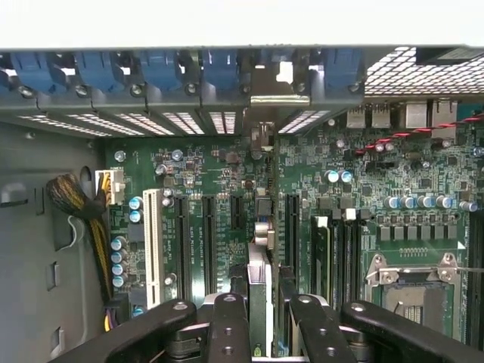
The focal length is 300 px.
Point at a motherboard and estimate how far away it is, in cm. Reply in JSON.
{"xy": [370, 224], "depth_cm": 22.7}
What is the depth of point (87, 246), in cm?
20.2
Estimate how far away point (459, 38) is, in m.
0.072
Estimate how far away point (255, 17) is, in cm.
6.9
